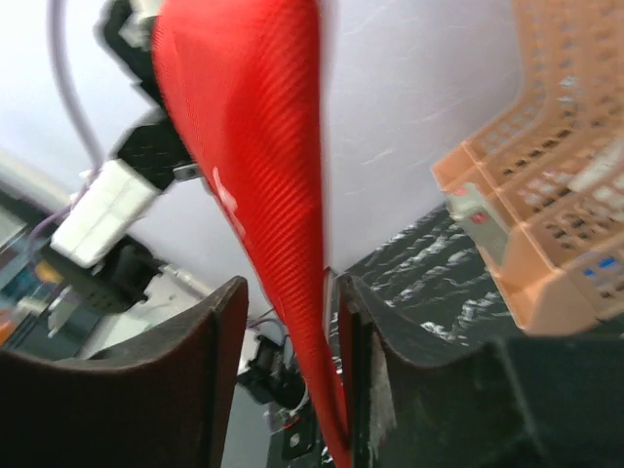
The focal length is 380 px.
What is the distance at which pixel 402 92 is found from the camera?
63.7cm

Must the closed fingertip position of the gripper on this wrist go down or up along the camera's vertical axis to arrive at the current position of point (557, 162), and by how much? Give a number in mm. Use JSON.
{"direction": "up", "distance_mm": 108}

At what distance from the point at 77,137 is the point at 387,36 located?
1.972 ft

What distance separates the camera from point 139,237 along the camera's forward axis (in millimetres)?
870

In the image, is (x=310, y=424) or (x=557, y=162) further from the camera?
(x=310, y=424)

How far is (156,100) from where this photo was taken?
31.0 cm

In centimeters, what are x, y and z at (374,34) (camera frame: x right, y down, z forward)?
(9.6, -31.3, 58.8)

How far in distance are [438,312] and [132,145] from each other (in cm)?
45.4

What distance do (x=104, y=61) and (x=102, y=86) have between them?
4.3 cm

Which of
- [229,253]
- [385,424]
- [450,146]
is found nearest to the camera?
[385,424]

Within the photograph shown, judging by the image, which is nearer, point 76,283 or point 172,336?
point 172,336

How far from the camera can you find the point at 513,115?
0.585 m

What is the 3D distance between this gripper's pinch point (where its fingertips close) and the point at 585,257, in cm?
32.5

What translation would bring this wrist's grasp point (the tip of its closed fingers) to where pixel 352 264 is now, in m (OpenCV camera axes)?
(0.095, 0.043, 0.693)

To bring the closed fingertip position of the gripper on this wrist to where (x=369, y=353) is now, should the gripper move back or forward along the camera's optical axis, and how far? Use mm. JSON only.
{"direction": "back", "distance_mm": 72}

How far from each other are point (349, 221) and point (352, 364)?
0.716 meters

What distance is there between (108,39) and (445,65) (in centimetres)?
50.1

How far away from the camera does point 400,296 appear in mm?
649

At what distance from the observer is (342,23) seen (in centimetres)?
58.4

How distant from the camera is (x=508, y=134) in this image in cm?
60.2

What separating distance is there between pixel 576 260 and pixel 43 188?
3.072ft

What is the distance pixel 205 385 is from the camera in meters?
0.079

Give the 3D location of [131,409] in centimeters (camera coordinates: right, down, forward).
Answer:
(-2.5, 2.3, 5.2)

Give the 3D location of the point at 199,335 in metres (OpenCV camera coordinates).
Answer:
(-0.025, 0.022, 0.084)

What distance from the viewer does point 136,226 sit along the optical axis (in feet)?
2.812

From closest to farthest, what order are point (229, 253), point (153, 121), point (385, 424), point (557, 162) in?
1. point (385, 424)
2. point (153, 121)
3. point (557, 162)
4. point (229, 253)

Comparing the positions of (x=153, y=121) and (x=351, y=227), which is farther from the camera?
(x=351, y=227)
